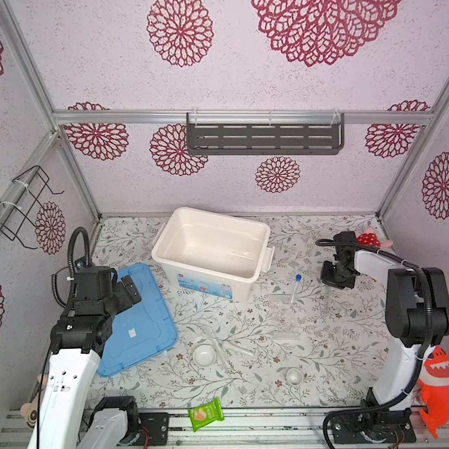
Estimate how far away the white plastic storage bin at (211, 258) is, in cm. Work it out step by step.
True size: about 28.0 cm
Edge pixels: (204, 300), (218, 216)
Size in pixels = sqrt((218 - 204)^2 + (300 - 216)^2) = 85 px
Focal length: about 300 px
Depth = focal length * true size / size in pixels = 300 * 28.0 / 85 = 98.8 cm
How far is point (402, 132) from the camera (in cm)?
101.5
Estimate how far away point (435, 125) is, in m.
0.956
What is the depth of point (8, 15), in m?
0.738
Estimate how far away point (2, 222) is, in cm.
71.6
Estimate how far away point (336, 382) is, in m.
0.832
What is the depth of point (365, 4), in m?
0.747
